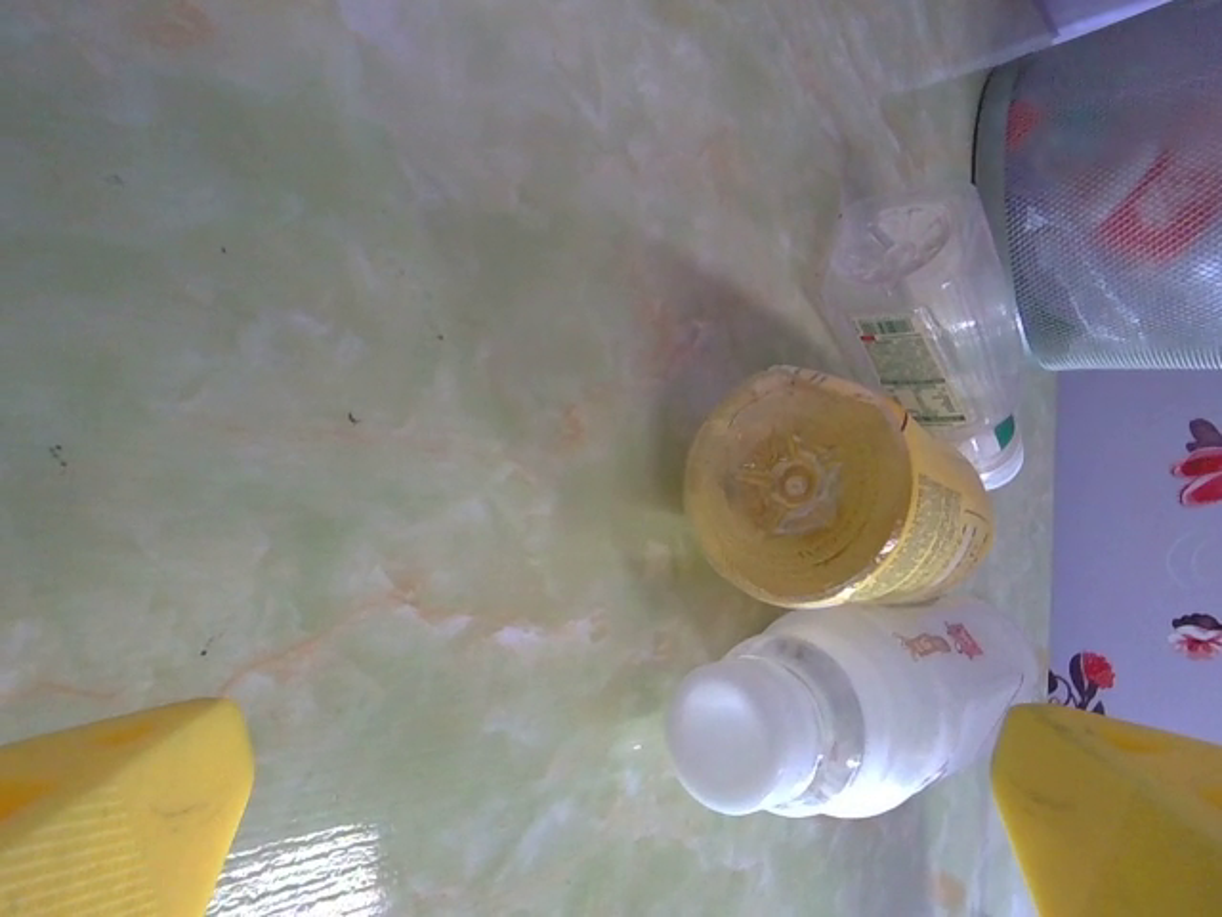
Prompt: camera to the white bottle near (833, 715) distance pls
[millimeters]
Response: 207

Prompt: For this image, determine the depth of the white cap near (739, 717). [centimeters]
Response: 19.8

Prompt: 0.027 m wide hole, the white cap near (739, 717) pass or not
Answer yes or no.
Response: no

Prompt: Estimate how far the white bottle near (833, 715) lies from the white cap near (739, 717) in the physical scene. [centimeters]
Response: 2.9

